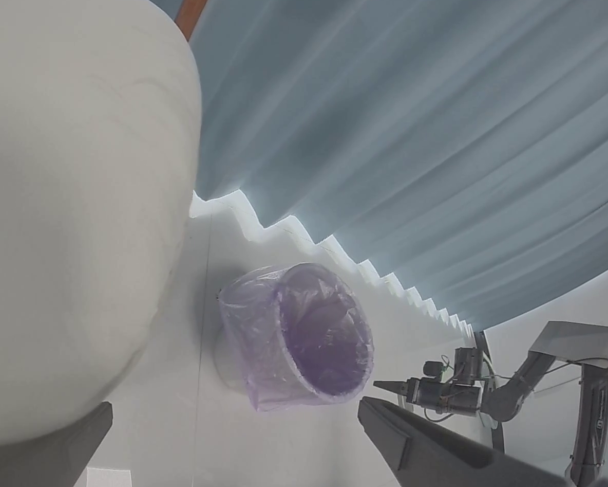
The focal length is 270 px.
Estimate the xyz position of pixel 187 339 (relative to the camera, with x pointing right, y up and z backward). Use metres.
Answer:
(-0.243, -0.205, -0.506)

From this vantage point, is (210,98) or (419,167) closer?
(210,98)

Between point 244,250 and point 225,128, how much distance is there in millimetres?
325

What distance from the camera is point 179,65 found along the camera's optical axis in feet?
0.558

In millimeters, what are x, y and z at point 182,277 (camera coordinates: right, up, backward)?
(-278, -77, -564)

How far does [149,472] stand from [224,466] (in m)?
0.160

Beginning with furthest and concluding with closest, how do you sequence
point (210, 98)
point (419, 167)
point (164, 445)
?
point (419, 167) > point (210, 98) > point (164, 445)

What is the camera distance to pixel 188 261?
59.4 centimetres

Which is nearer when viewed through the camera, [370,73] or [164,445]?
[164,445]

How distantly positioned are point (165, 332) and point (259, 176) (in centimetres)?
50.7

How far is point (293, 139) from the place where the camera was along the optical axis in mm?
692

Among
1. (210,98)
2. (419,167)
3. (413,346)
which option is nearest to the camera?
(210,98)

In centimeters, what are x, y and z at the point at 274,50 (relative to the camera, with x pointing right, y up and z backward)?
(-3.8, 39.1, -48.4)

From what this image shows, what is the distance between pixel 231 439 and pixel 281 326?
0.312 m

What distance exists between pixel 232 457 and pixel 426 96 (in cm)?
88.6

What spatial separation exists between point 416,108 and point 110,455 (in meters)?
0.981

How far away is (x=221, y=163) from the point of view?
0.674 meters

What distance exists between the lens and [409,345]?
1095 mm

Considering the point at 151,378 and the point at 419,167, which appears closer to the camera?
the point at 151,378

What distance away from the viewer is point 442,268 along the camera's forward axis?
1115mm

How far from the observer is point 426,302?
4.650 feet

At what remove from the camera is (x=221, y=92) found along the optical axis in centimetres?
53.8

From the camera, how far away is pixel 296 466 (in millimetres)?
525
